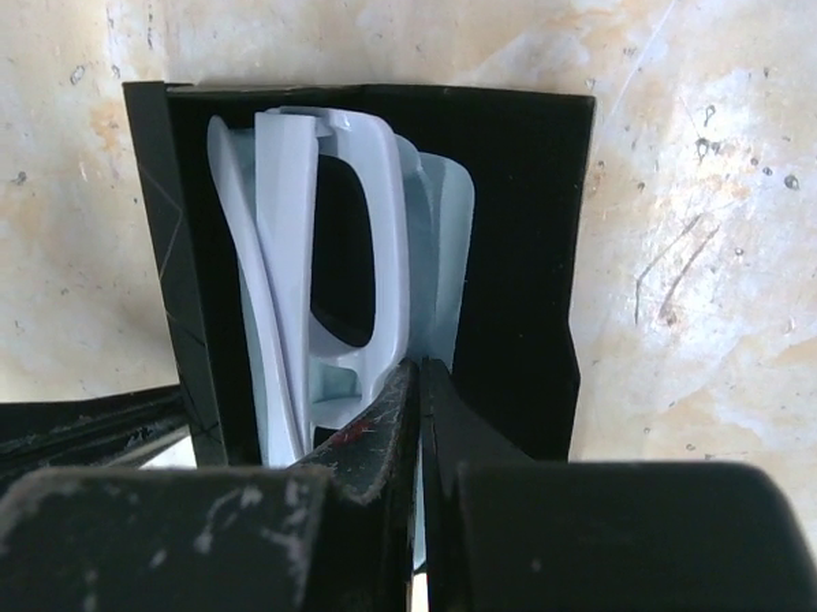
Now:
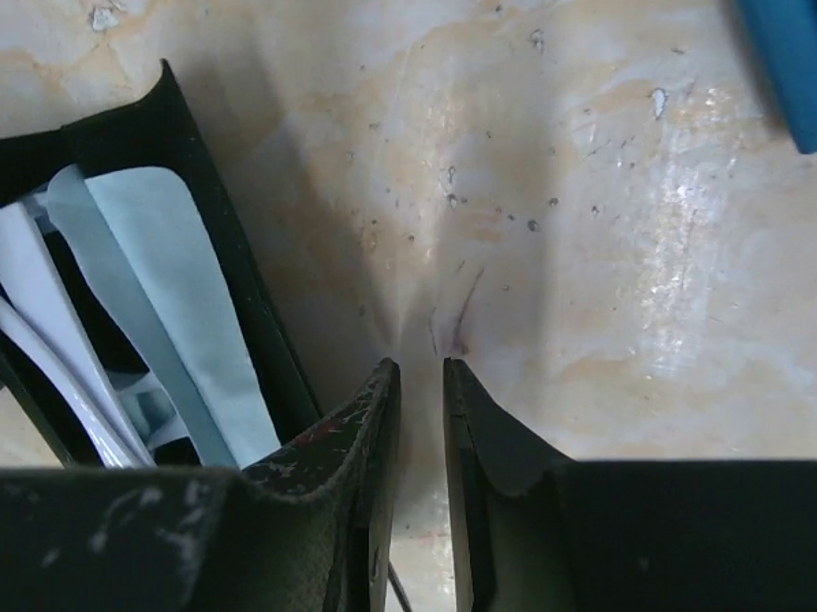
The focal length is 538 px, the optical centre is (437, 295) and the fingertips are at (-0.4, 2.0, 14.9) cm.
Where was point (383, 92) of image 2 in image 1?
[650, 11]
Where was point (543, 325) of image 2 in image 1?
[772, 298]
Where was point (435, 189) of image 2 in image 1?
[684, 131]
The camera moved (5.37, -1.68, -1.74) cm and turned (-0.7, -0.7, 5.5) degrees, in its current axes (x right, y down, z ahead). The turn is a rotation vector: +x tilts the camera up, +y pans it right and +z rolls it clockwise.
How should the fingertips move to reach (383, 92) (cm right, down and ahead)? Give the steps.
In image 1: (650, 11)
Lens distortion: small
With the camera's turn undone = (650, 11) rotated by (0.7, 0.7, -5.5) degrees = (630, -19)
Parallax in x = 630 - 383 = 247 px
Pixels from centre = 630 - 437 = 193 px
Depth = (focal length × move right - pixels from centre × move ahead) / parallax = (538 × 5.37 - 193 × (-1.74)) / 247 = (2889.06 - (-335.82)) / 247 = 3224.88 / 247 = 13.1 cm
Right of the camera = (x - centre x) × depth / focal length = (383 - 437) × 13.1 / 538 = -1.3 cm
Down from the camera = (y - centre y) × depth / focal length = (92 - 295) × 13.1 / 538 = -4.9 cm
Offset = (right, down, depth) - fingertips = (-1.3, -4.9, 13.1) - (-0.4, 2.0, 14.9) = (-0.9, -6.9, -1.8) cm
If I closed now, would that point be between the fingertips? no
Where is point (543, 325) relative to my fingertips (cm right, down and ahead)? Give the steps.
In image 1: (772, 298)
Lens distortion: small
With the camera's turn undone = (772, 298) rotated by (0.7, 0.7, -5.5) degrees = (780, 259)
Parallax in x = 780 - 543 = 237 px
Pixels from centre = 780 - 437 = 343 px
Depth = (focal length × move right - pixels from centre × move ahead) / parallax = (538 × 5.37 - 343 × (-1.74)) / 237 = (2889.06 - (-596.82)) / 237 = 3485.88 / 237 = 14.7 cm
Right of the camera = (x - centre x) × depth / focal length = (543 - 437) × 14.7 / 538 = 2.9 cm
Down from the camera = (y - centre y) × depth / focal length = (325 - 295) × 14.7 / 538 = 0.8 cm
Offset = (right, down, depth) - fingertips = (2.9, 0.8, 14.7) - (-0.4, 2.0, 14.9) = (3.3, -1.2, -0.2) cm
If I closed now, would that point be between the fingertips? maybe
